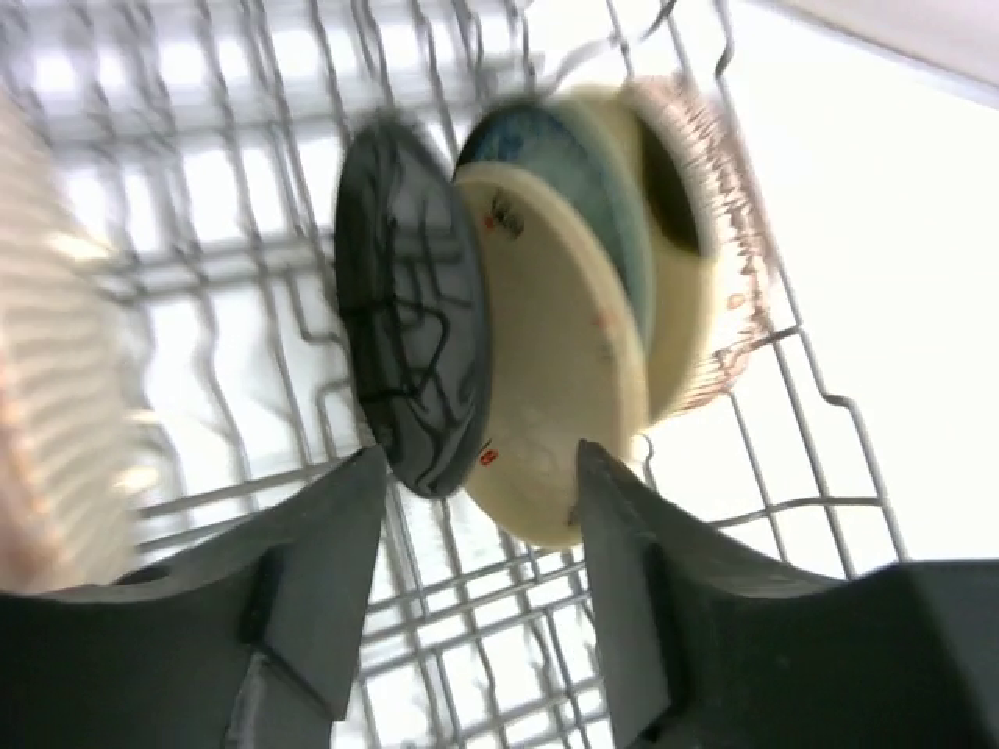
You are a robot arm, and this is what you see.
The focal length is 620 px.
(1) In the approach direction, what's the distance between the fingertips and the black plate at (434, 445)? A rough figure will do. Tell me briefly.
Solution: Roughly 51 mm.
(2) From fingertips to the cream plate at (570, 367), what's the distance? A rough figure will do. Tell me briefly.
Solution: Looks like 78 mm.
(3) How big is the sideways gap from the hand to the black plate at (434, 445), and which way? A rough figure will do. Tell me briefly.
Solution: About 20 mm to the left, I think.
